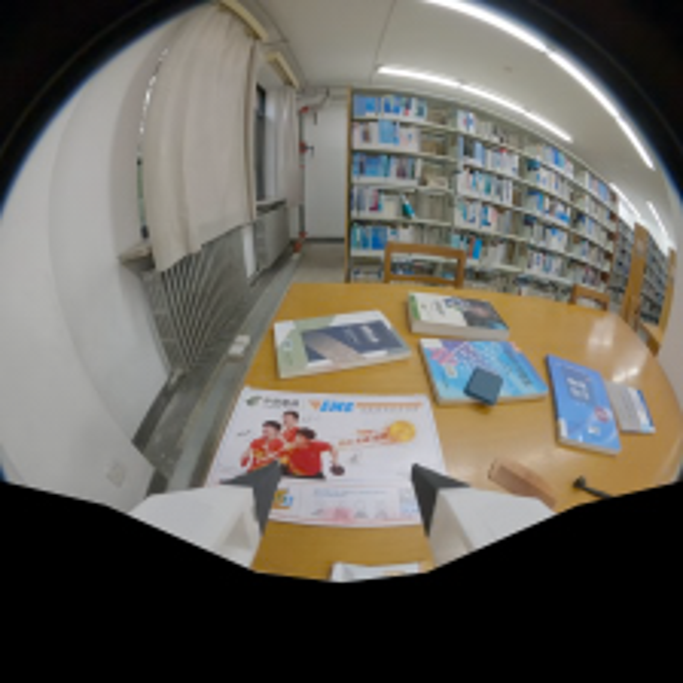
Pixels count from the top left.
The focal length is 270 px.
light blue magazine (x, y) ... (477, 367)
radiator in view ... Yes.
pixel of the wooden table ... (535, 443)
large white poster position in the image ... (327, 443)
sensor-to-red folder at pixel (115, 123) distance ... Not in this picture.
